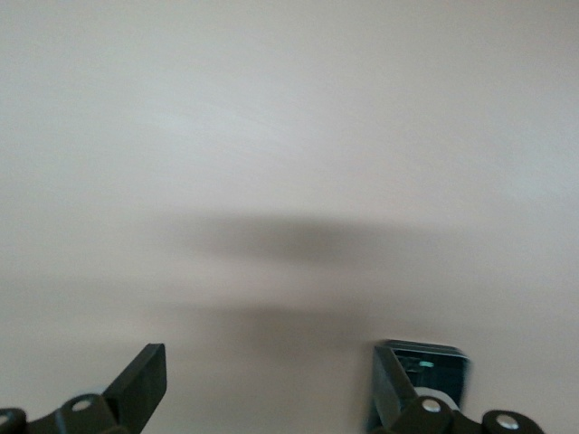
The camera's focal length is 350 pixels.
What depth does the camera see pixel 50,253 at, in cm? 25.6
Depth of pixel 499,398 from the viewer, in cm? 28.9
What's the depth of pixel 212,228 in this frame, in cm? 25.8
How far does pixel 224,99 lie from the point of view of this shot, in cm? 24.6
